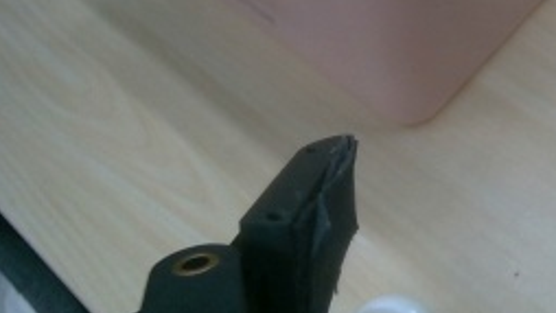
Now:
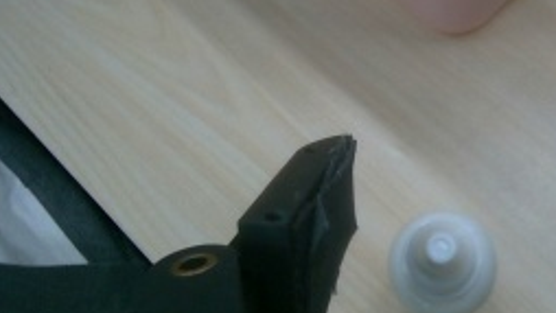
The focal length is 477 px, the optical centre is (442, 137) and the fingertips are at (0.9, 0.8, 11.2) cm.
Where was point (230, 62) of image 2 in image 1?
[209, 163]
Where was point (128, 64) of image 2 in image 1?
[116, 171]
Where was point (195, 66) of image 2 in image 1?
[177, 169]
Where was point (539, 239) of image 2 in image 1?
[491, 312]
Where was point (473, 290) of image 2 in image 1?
out of view
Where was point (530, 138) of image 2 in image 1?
[482, 216]
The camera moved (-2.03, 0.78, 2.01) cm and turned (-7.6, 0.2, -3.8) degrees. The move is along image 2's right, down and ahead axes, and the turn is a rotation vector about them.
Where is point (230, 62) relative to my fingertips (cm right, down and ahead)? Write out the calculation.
Match in image 1: (209, 163)
Lens distortion: small
Corrected for the turn = (209, 163) rotated by (7.6, -0.2, 3.8) degrees = (207, 84)
Parallax in x = 207 - 230 = -23 px
Pixels from centre = 207 - 442 = -235 px
Depth = (focal length * move right - pixels from centre * move ahead) / parallax = (477 * (-2.03) - (-235) * 2.01) / (-23) = (-968.31 - (-472.35)) / (-23) = -495.96 / (-23) = 21.6 cm
Right of the camera = (x - centre x) * depth / focal length = (230 - 442) * 21.6 / 477 = -9.6 cm
Down from the camera = (y - centre y) * depth / focal length = (62 - 137) * 21.6 / 477 = -3.4 cm
Offset = (right, down, depth) - fingertips = (-9.6, -3.4, 21.6) - (0.9, 0.8, 11.2) = (-10.5, -4.2, 10.4) cm
Between the fingers? no
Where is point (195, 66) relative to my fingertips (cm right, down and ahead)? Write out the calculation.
Match in image 1: (177, 169)
Lens distortion: small
Corrected for the turn = (177, 169) rotated by (7.6, -0.2, 3.8) degrees = (175, 88)
Parallax in y = 88 - 66 = 22 px
Pixels from centre = 88 - 137 = -49 px
Depth = (focal length * move down - pixels from centre * move ahead) / parallax = (477 * 0.78 - (-49) * 2.01) / 22 = (372.06 - (-98.49)) / 22 = 470.55 / 22 = 21.4 cm
Right of the camera = (x - centre x) * depth / focal length = (195 - 442) * 21.4 / 477 = -11.1 cm
Down from the camera = (y - centre y) * depth / focal length = (66 - 137) * 21.4 / 477 = -3.2 cm
Offset = (right, down, depth) - fingertips = (-11.1, -3.2, 21.4) - (0.9, 0.8, 11.2) = (-12.0, -4.0, 10.2) cm
Between the fingers? no
